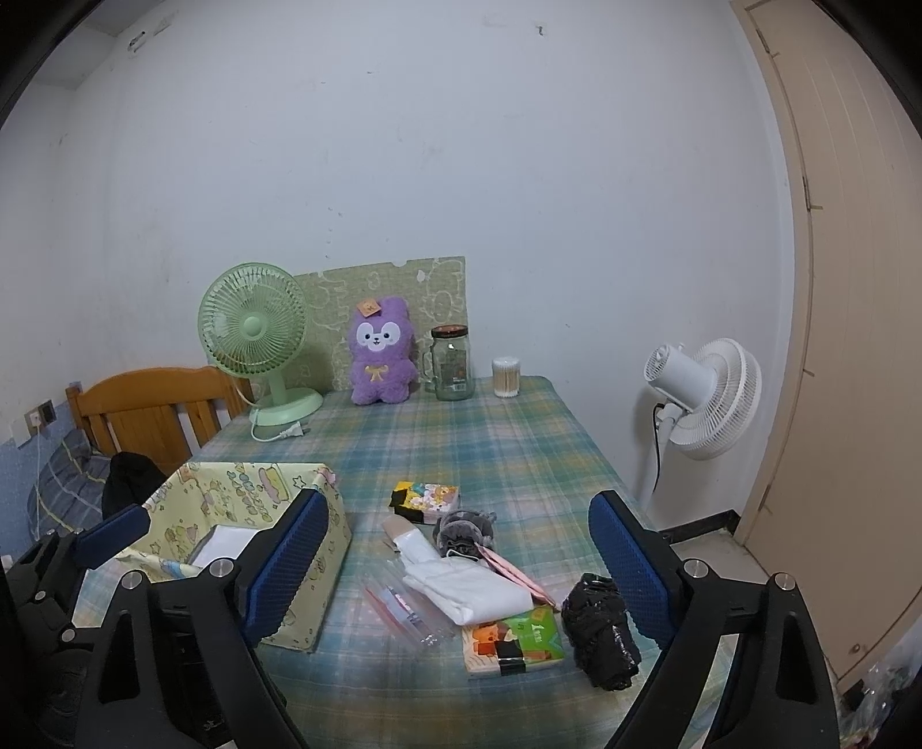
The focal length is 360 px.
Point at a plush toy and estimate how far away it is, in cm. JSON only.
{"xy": [381, 352], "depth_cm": 70.8}
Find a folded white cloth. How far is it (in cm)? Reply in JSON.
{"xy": [467, 588], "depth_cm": 24.2}
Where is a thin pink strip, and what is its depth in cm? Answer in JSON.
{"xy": [516, 574], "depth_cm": 26.8}
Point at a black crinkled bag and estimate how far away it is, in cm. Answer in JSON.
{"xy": [600, 628], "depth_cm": 20.4}
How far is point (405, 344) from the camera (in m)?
0.736
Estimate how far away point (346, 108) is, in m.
0.585
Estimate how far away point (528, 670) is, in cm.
20.8
